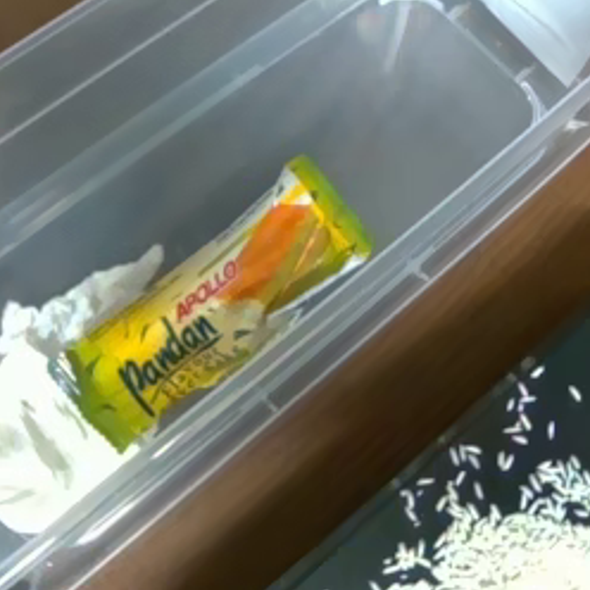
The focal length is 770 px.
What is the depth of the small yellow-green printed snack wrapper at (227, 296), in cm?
30.6
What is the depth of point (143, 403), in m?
0.284
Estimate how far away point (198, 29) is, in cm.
31.1
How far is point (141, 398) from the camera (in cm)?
28.4
